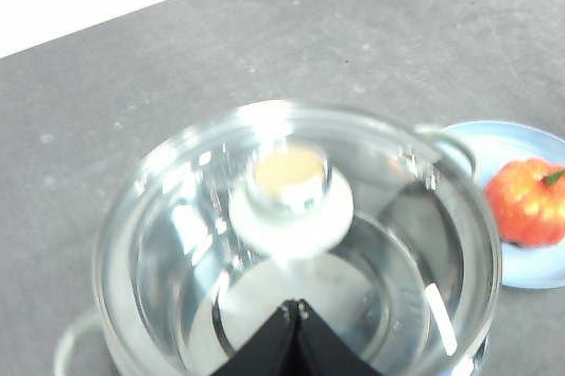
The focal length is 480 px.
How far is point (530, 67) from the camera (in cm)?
59.0
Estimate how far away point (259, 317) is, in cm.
37.1
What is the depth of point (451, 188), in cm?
31.1
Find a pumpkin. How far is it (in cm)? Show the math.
Position in the image: (533, 199)
Endpoints: (522, 160), (553, 244)
Span in pixels = sqrt((553 - 522)**2 + (244 - 160)**2) = 90 px
Real span ~ 7.7 cm
Depth = focal length * real span / span in pixels = 480 * 7.7 / 90 = 41.1 cm
